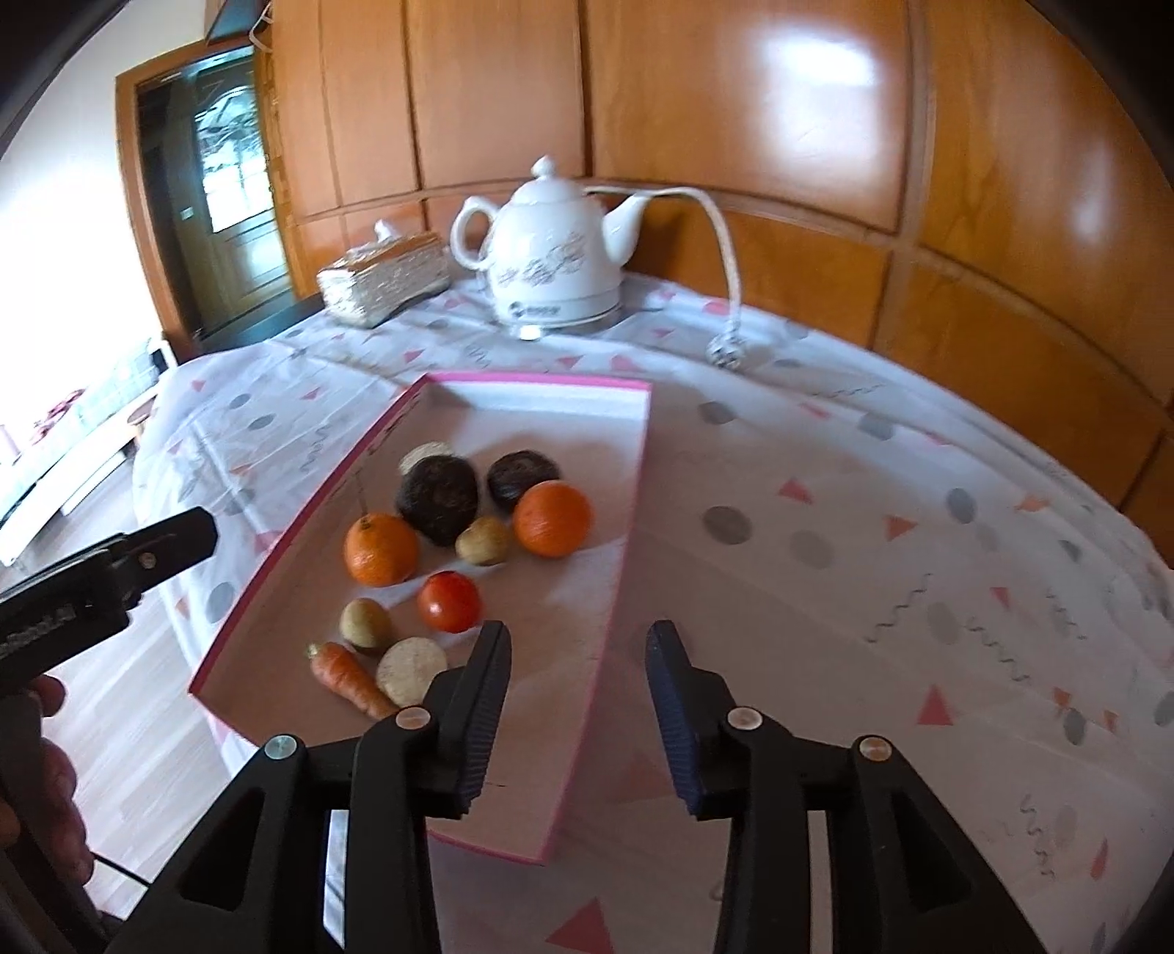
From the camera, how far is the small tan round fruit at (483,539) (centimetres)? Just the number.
22.3
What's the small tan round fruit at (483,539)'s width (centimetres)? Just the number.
2.9
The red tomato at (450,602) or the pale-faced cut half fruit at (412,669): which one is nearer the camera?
pale-faced cut half fruit
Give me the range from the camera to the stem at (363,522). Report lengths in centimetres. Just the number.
21.5
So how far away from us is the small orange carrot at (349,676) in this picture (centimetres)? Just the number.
17.3
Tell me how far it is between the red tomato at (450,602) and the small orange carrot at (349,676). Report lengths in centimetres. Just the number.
5.9
